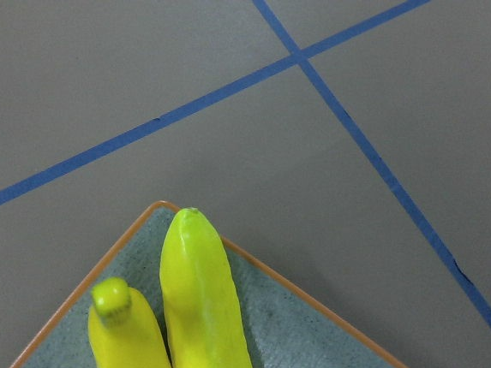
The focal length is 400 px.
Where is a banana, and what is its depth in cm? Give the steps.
Pixel: (207, 342)
Endpoints: (166, 323), (239, 305)
Span in pixels = √((239 - 166)² + (323 - 305)²) = 75 px
Physical span ≈ 3.8 cm
Depth = focal length × physical span / span in pixels = 400 × 3.8 / 75 = 20.3 cm
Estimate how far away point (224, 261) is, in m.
0.21
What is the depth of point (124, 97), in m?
0.32
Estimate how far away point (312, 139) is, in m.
0.32
